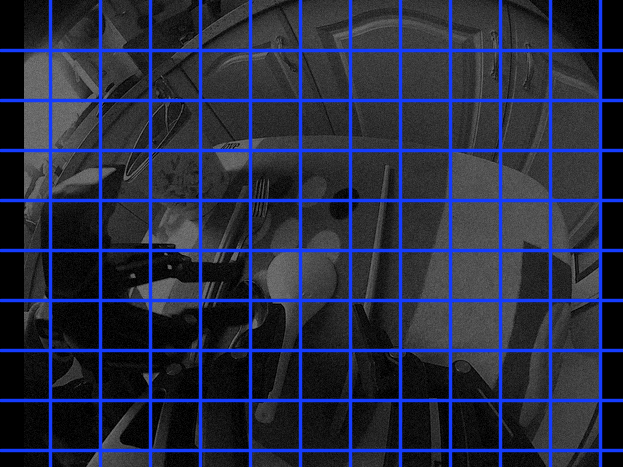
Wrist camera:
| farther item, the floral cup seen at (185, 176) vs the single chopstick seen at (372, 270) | The floral cup. |
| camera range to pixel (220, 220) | 25.4 centimetres. |
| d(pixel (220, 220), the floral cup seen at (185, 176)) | 7.0 centimetres. |
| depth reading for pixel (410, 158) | 20.1 centimetres. |
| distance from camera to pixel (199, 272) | 17.2 centimetres. |
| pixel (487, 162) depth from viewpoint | 16.8 centimetres. |
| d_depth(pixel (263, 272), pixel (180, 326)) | 8.7 centimetres. |
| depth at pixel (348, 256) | 17.8 centimetres. |
